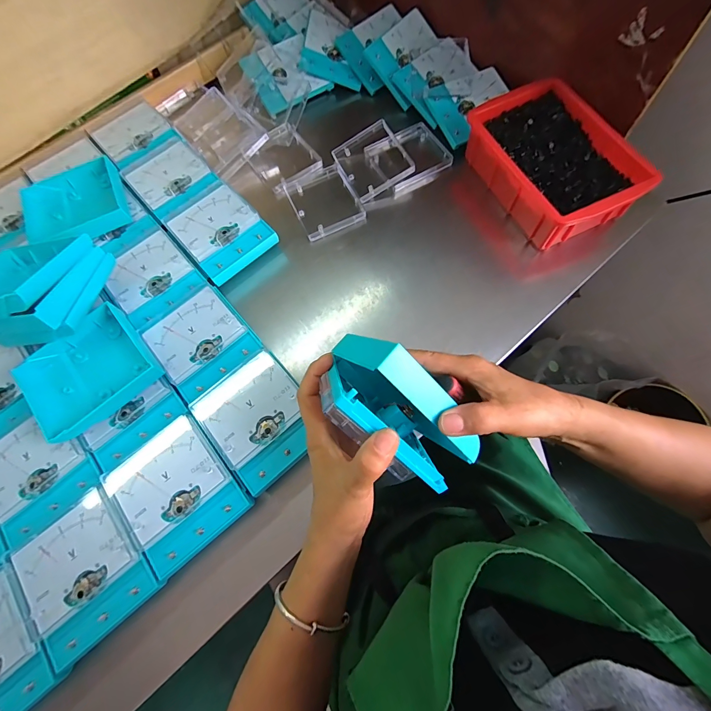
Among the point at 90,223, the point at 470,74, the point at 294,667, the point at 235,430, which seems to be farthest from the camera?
the point at 470,74

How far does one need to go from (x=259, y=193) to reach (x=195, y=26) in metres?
0.32

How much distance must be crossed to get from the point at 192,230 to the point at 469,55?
462mm

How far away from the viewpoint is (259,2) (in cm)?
54.6

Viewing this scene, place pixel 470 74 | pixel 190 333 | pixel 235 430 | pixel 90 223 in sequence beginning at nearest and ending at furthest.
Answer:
pixel 235 430 → pixel 190 333 → pixel 90 223 → pixel 470 74

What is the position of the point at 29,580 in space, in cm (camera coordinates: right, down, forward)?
(-29.4, 20.4, 31.2)

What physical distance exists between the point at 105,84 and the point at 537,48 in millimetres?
611

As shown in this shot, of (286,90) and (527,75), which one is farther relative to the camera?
(286,90)

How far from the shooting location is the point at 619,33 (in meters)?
0.37

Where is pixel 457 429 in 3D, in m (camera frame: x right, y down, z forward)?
(0.070, 0.051, 0.237)

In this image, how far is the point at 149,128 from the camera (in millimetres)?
504

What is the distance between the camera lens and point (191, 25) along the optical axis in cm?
54.0

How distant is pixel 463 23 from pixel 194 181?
43.5 centimetres

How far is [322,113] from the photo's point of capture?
56.8 centimetres

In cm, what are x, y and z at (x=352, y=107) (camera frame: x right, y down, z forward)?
(-0.4, -40.1, 55.9)

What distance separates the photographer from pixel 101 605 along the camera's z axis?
0.30 meters

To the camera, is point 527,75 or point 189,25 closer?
point 527,75

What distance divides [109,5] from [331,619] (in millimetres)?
787

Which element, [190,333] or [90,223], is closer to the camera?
[190,333]

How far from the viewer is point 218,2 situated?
0.55 metres

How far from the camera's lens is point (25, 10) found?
1.455ft

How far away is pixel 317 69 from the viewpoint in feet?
1.72

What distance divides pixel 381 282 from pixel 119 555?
385mm
